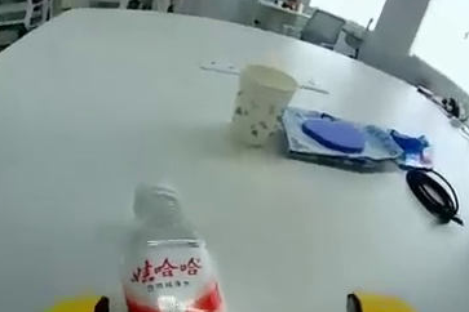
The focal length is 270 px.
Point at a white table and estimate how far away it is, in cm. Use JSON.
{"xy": [39, 156], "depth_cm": 22.1}
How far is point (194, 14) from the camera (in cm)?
145.5
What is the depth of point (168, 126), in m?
0.307
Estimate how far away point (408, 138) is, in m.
0.418
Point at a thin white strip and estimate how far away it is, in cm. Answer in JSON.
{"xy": [226, 68], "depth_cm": 50.3}
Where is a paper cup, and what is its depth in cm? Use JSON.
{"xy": [261, 105], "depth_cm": 28.0}
